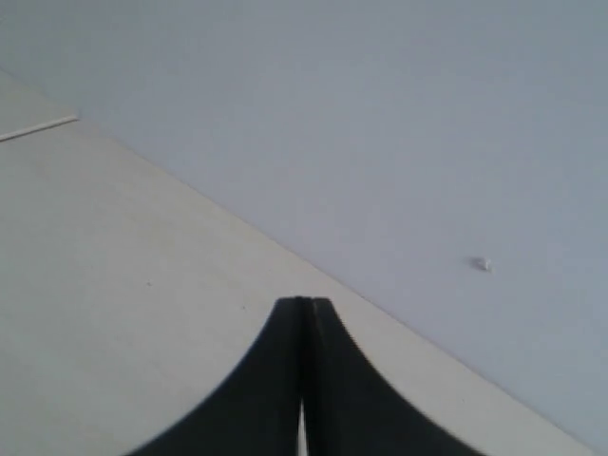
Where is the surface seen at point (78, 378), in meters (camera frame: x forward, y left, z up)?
(0.325, 0.154, -0.118)

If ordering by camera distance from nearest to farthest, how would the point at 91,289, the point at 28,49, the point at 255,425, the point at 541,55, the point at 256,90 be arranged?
1. the point at 255,425
2. the point at 91,289
3. the point at 541,55
4. the point at 256,90
5. the point at 28,49

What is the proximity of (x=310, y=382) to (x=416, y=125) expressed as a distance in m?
0.447

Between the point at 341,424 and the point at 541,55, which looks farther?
the point at 541,55

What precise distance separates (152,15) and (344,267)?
37.3cm

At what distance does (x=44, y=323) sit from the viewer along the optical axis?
34.6cm

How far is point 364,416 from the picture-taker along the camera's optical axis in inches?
2.68

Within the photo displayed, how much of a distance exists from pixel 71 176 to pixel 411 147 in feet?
1.222

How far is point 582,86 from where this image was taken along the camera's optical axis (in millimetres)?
447

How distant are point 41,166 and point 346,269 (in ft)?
1.208

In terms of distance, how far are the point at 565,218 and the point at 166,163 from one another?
0.472m

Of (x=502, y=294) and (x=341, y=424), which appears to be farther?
(x=502, y=294)

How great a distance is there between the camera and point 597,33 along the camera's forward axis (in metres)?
0.426

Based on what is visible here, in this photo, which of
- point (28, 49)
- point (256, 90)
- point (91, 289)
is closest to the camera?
point (91, 289)

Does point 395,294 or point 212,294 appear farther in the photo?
point 395,294

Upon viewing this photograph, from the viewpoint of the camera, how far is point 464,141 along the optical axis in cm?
49.6

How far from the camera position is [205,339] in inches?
16.44

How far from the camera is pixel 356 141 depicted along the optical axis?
52.7cm

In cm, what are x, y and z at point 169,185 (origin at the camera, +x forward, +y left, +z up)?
(60.8, 17.2, 2.7)

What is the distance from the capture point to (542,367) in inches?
22.81

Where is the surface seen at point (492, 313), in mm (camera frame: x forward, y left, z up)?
(569, -230, -130)

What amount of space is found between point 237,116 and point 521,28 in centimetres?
30.7

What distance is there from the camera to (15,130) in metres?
0.526
